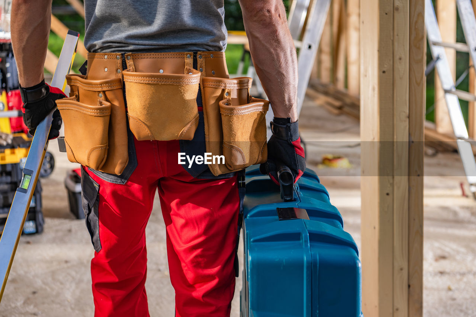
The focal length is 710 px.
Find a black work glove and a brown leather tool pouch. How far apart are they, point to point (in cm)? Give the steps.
Black work glove: at (284, 150), depth: about 183.4 cm
Brown leather tool pouch: at (95, 123), depth: about 170.6 cm
Gap across the image: about 46.8 cm
Depth gap = 183.4 - 170.6 = 12.8 cm
Straight-line distance = sqrt(gap across the image^2 + depth gap^2) = sqrt(46.8^2 + 12.8^2) = 48.5 cm
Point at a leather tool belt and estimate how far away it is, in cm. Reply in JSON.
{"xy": [161, 109], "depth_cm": 168.4}
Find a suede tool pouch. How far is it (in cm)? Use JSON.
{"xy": [115, 119], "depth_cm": 173.0}
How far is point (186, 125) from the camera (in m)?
1.697
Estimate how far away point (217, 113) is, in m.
1.736
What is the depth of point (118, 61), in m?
1.725
